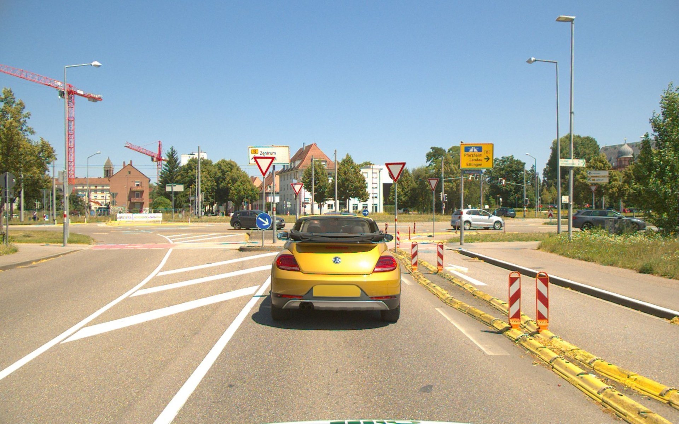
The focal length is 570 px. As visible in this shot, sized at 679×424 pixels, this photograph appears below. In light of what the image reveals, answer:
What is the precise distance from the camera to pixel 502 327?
7570 mm

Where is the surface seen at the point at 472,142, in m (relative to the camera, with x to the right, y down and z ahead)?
(5.74, -2.83, 25.74)

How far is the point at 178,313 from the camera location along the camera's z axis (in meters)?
8.46

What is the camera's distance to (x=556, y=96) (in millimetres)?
32897

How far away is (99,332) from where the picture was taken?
7285mm

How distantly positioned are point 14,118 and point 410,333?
119 ft

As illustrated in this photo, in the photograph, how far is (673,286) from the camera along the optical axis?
10.8 meters

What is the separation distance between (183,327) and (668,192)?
2231 centimetres

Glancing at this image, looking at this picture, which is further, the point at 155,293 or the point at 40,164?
the point at 40,164

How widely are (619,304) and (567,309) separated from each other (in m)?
1.30

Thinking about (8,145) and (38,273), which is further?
(8,145)

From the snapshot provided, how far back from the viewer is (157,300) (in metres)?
9.88

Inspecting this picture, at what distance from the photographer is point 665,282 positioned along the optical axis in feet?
37.4

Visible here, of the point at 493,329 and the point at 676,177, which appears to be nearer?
the point at 493,329

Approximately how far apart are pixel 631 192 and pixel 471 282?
47.8 ft

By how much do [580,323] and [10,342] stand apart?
7345 mm

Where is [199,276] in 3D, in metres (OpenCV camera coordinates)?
(-3.41, 1.53, 13.40)

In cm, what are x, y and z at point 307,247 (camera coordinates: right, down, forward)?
(-49, 49, 747)

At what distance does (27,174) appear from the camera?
3659 centimetres

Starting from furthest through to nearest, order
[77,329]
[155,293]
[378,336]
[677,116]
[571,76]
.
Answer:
1. [677,116]
2. [571,76]
3. [155,293]
4. [77,329]
5. [378,336]

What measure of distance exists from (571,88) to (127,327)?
18.2 meters

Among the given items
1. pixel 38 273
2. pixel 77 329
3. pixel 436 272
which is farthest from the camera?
pixel 38 273

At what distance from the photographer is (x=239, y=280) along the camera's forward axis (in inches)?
487
